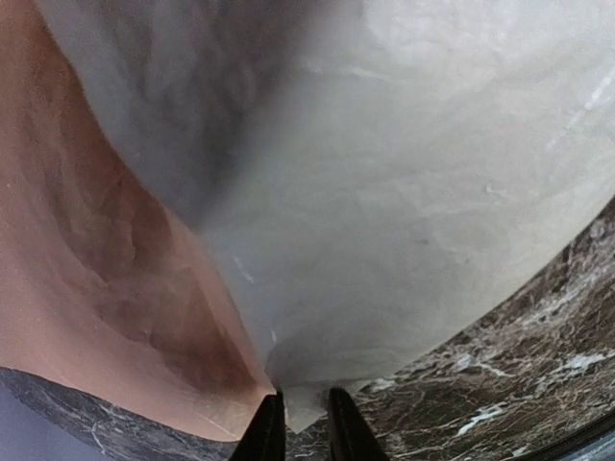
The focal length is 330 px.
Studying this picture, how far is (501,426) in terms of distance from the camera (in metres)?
0.107

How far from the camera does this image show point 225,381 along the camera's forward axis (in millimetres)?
96

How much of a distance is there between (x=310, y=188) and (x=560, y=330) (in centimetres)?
8.3

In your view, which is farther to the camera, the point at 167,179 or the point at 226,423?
the point at 226,423

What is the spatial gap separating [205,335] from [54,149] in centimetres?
6.2

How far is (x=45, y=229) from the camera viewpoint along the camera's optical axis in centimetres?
7.2

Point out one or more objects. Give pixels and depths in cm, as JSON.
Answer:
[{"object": "paper", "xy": [404, 192], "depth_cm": 5.5}]

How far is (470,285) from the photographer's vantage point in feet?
0.210

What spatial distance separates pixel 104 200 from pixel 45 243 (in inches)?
1.34

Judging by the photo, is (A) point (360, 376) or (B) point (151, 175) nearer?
(B) point (151, 175)

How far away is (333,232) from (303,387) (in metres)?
0.059

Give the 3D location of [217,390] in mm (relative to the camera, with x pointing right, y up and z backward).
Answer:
(-27, -52, -98)

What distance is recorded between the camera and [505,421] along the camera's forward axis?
0.104m

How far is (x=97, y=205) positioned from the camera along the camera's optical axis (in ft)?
0.211

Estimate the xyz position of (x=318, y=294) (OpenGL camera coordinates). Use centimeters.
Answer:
(0.4, -1.4, -7.1)

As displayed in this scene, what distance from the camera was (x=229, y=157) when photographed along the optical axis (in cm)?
5.5

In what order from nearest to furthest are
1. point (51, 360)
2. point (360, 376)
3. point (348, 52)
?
point (348, 52) < point (360, 376) < point (51, 360)

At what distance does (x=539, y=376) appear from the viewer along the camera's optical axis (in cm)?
8.4
